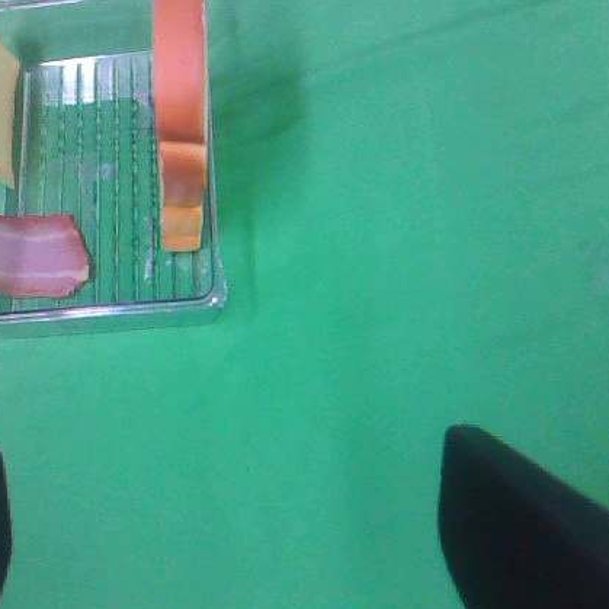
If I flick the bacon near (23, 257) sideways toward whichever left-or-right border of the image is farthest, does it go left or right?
Right.
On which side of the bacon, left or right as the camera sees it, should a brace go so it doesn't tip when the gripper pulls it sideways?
Right.
